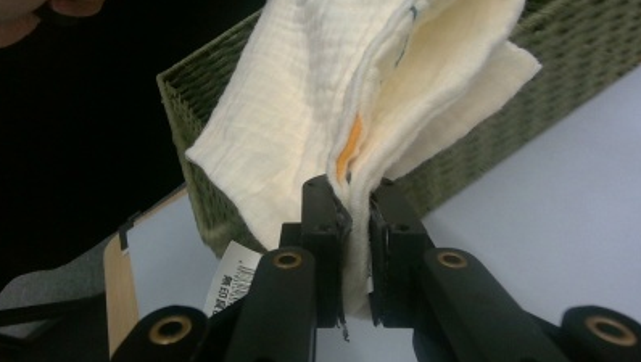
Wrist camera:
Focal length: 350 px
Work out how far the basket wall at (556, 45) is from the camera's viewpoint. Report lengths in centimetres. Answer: It's roughly 23.5 cm from the lens.
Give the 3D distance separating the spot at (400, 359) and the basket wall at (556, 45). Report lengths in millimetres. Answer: Looks like 233 mm.
